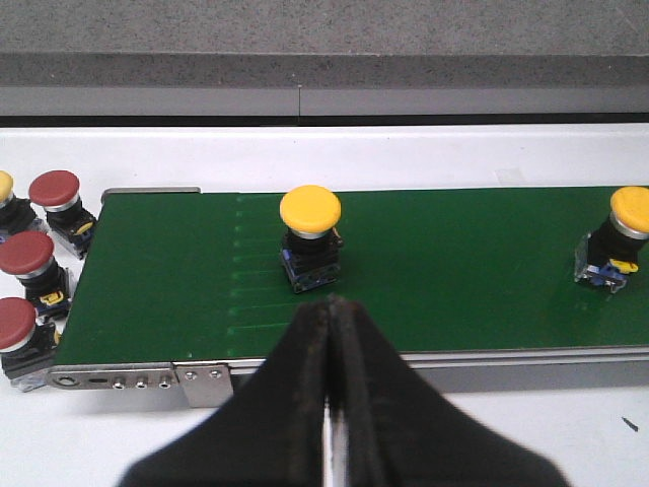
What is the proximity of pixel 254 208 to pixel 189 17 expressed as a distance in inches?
10.14

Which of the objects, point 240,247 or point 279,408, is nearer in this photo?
point 279,408

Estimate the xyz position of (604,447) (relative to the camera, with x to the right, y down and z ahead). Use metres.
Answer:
(0.203, 0.164, 0.363)

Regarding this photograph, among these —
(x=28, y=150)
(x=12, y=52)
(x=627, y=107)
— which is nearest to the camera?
(x=12, y=52)

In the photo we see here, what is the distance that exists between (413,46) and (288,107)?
0.493 ft

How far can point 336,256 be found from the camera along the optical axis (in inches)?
13.60

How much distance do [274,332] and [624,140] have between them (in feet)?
1.589

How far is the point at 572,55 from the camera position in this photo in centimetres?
51.5

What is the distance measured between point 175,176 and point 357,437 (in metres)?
0.480

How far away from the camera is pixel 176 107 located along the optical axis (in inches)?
21.81

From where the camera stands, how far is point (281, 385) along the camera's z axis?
3.07 inches

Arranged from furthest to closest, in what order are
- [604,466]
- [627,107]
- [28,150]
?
1. [627,107]
2. [28,150]
3. [604,466]

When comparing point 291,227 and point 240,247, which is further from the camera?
point 240,247

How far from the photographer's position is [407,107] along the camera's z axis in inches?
22.54

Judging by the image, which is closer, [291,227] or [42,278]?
[291,227]

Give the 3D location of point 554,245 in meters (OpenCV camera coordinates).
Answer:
(0.179, 0.019, 0.391)

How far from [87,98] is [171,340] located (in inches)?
13.15

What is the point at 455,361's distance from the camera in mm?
337

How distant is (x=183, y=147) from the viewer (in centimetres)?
54.5

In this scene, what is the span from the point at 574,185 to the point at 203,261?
39.7 centimetres

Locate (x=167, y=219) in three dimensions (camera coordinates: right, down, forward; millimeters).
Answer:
(-124, -1, 393)

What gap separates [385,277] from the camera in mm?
366

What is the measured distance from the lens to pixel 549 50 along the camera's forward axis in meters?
0.519
